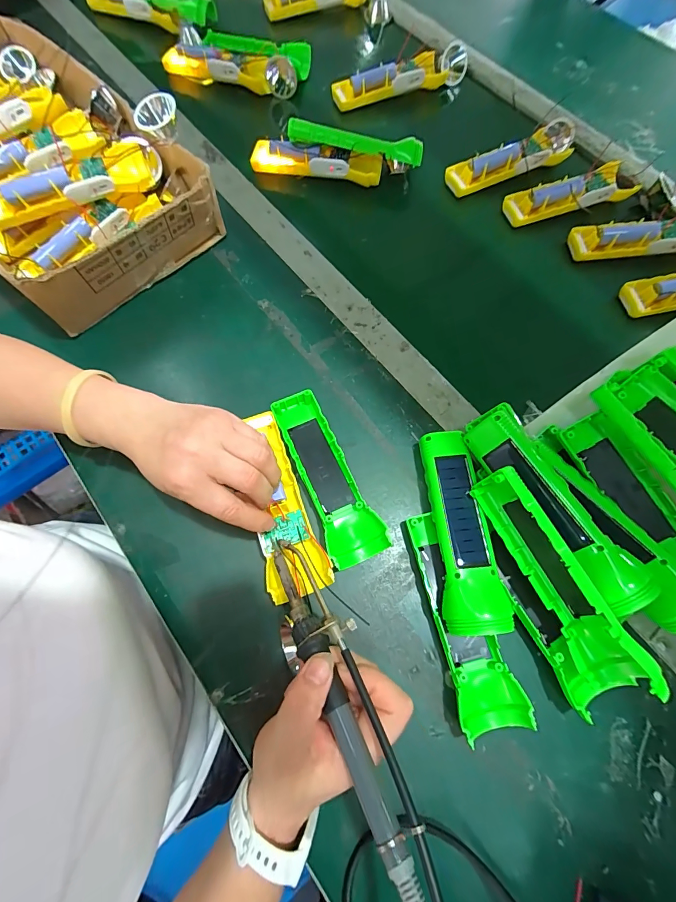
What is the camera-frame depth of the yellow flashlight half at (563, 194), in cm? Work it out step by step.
Opposite edges: (509, 224), (638, 183)
True span across the line of sight ≈ 16.8 cm
Apparent span = sqrt((638 - 509)^2 + (224 - 183)^2) = 135 px
Focal length ≈ 360 px
Depth = focal length * true span / apparent span = 360 * 16.8 / 135 = 44.8 cm
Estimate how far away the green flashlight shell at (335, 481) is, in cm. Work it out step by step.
Opposite edges: (295, 393), (366, 560)
True span across the line of sight ≈ 16.3 cm
Apparent span = sqrt((366 - 295)^2 + (560 - 393)^2) = 181 px
Depth = focal length * true span / apparent span = 360 * 16.3 / 181 = 32.4 cm
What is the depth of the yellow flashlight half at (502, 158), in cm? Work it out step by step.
Opposite edges: (448, 189), (574, 133)
True span across the line of sight ≈ 17.7 cm
Apparent span = sqrt((574 - 448)^2 + (189 - 133)^2) = 138 px
Depth = focal length * true span / apparent span = 360 * 17.7 / 138 = 46.2 cm
